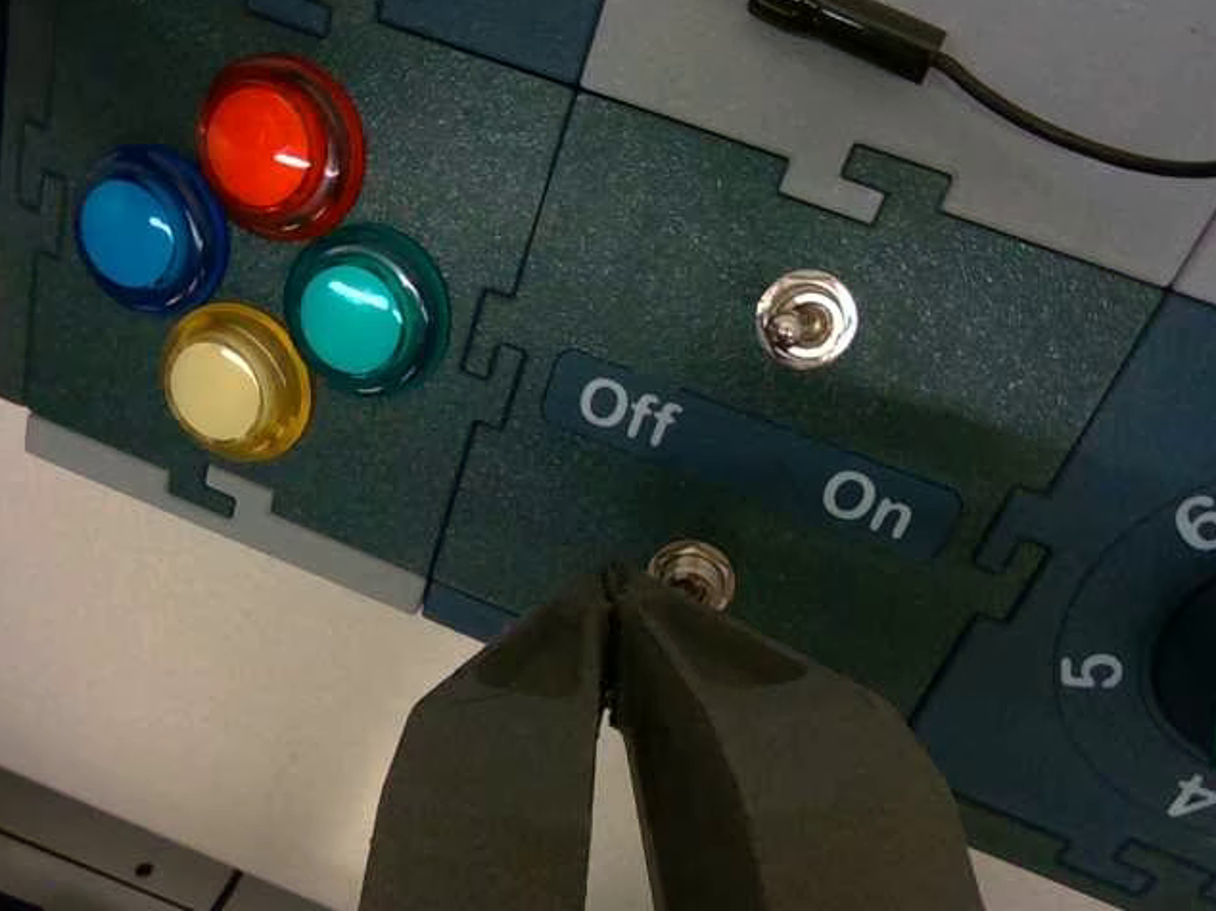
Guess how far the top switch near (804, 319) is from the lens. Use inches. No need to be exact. approx. 6 inches
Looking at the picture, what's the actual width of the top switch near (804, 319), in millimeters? approx. 17 millimeters
